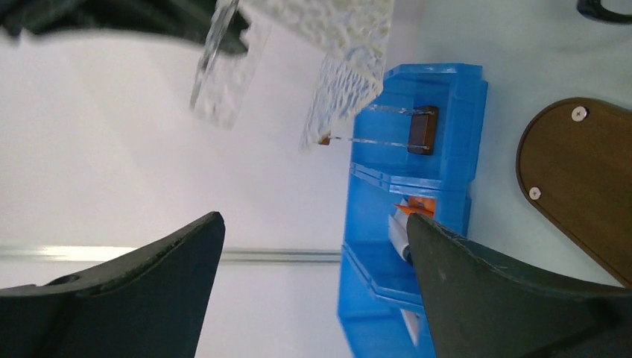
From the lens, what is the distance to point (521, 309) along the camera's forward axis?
0.07 metres

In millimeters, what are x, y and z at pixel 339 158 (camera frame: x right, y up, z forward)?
(50, 49, 753)

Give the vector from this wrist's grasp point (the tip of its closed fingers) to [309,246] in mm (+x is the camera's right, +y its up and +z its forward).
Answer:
(-22, -165, 733)

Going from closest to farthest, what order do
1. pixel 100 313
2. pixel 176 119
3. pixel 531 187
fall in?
pixel 100 313 → pixel 531 187 → pixel 176 119

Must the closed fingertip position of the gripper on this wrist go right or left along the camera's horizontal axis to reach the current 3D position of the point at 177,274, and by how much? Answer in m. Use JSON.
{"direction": "left", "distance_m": 0.042}

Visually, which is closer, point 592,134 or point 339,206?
point 592,134

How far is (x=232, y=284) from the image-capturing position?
2.581 ft

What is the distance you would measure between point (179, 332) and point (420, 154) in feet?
1.72

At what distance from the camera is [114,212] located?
0.76 m

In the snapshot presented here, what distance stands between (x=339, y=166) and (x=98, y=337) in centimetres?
70.8

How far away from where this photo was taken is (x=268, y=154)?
73.1cm

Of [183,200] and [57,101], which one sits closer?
[57,101]

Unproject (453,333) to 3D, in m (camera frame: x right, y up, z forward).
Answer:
(0.042, -0.048, 0.099)

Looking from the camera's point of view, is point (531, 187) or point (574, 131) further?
point (531, 187)

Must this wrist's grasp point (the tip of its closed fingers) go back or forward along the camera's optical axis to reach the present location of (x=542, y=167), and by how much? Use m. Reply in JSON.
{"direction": "forward", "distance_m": 0.139}

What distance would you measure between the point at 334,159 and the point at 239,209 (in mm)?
265

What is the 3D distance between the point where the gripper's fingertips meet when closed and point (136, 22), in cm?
15.6

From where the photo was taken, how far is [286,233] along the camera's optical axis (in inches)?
33.47

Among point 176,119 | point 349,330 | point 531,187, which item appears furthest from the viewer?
point 176,119

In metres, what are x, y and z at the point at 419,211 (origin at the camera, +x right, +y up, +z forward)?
(0.162, -0.051, 0.514)

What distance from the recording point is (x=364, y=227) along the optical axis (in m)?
0.63

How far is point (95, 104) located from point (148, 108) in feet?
0.32

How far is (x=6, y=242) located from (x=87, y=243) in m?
0.17

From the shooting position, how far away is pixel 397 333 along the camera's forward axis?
58.4 centimetres

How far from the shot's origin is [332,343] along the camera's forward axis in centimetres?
68.7

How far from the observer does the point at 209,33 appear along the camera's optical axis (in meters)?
0.19

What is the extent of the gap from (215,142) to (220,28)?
539 mm
